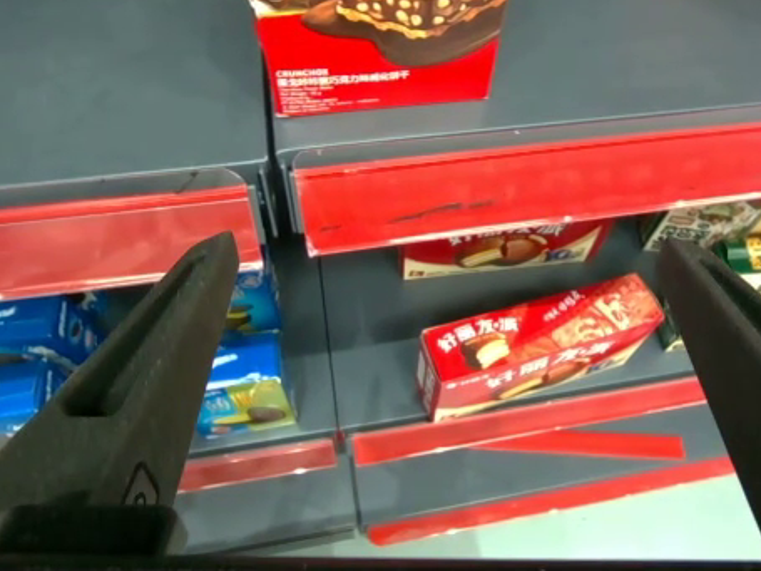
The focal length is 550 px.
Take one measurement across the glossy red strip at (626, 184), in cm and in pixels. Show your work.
True size ~ 3.5 cm
Edges: (621, 137), (630, 213)
Size in the image = sqrt((630 - 621)**2 + (213 - 137)**2) = 77 px
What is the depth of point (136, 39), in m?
0.260
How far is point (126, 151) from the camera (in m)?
0.224
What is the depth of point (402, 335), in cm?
59.0
